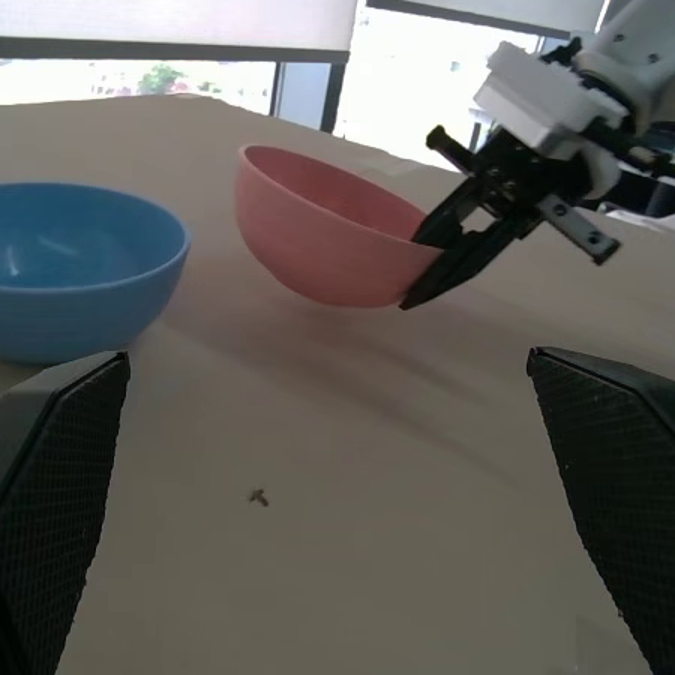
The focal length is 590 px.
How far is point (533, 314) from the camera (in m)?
0.402
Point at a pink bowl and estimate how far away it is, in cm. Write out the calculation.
Position in the image: (333, 227)
Edges: (234, 192), (424, 279)
Span in pixels = sqrt((424 - 234)^2 + (279 - 192)^2) = 209 px
Actual span ≈ 11.7 cm
Depth = focal length * actual span / span in pixels = 590 * 11.7 / 209 = 33.0 cm
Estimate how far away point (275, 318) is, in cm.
34.5
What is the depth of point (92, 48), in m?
0.964
